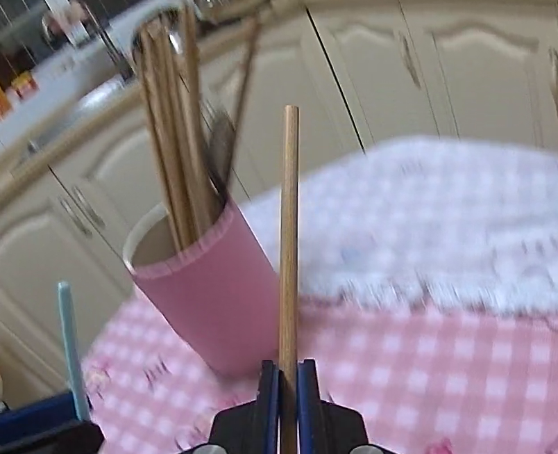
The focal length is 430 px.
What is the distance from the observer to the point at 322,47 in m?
1.252

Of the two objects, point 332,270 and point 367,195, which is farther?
point 367,195

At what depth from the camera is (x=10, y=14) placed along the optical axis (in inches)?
51.62

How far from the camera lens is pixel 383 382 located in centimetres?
24.3

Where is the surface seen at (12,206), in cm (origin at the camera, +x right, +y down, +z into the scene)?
(-72.2, -6.9, 100.5)

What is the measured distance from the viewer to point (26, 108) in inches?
55.85

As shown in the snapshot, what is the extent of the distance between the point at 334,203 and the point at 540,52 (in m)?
0.540

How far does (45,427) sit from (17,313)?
115.8cm

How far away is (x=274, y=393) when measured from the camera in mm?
104

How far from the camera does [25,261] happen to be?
106.6 cm

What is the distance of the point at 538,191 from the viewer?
299 mm

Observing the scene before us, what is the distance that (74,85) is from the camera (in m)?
1.476

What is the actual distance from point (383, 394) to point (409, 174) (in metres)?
0.221

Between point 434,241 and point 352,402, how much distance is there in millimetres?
139

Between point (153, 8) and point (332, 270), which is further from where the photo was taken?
point (153, 8)

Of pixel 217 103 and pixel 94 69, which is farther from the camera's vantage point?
pixel 94 69

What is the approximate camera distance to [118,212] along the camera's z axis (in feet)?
3.793

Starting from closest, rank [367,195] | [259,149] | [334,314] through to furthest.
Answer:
1. [334,314]
2. [367,195]
3. [259,149]

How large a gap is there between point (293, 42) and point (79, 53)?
2.603 feet

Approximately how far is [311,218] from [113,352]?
0.229 meters

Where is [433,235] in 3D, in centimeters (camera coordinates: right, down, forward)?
(11.9, 0.5, 31.6)

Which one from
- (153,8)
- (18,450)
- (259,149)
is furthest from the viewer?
(153,8)

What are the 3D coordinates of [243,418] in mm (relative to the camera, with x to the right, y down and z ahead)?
(-8, 44, 93)
